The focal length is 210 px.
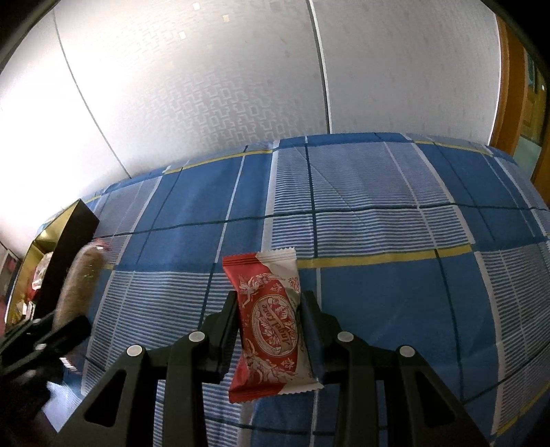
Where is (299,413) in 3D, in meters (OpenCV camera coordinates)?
(0.018, 0.109, 0.098)

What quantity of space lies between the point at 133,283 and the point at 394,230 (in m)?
0.27

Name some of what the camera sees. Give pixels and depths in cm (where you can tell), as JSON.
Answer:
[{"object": "blue checked cloth", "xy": [378, 206], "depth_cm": 18.7}, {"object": "box", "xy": [74, 227]}]

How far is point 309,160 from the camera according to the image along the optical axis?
25.3cm

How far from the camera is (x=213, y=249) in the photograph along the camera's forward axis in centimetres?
19.5

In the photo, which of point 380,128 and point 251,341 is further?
point 380,128

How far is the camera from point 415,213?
6.78 inches

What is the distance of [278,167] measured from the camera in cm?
25.6

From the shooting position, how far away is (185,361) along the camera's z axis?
62mm

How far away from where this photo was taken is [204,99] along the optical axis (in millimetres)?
267

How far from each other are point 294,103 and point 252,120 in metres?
0.07

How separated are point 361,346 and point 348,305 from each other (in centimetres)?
7.0

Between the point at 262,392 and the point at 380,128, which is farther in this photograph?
the point at 380,128

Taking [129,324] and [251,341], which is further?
[129,324]

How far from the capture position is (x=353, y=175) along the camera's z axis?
22.2 cm

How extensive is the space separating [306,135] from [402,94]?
0.18 meters

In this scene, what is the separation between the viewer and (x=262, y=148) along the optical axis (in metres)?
0.30

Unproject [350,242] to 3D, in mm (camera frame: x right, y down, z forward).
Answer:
(68, 2, 170)
